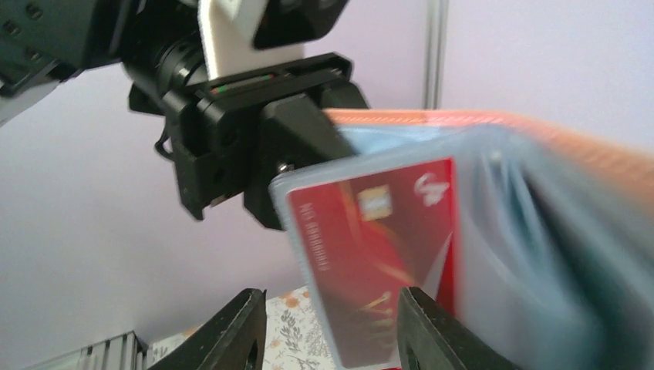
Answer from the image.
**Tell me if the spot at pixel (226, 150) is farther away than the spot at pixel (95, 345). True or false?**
False

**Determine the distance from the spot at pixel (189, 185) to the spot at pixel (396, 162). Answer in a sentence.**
I'd say 91 mm.

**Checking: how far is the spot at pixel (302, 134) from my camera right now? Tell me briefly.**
About 125 mm from the camera.

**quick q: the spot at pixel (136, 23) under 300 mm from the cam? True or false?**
True

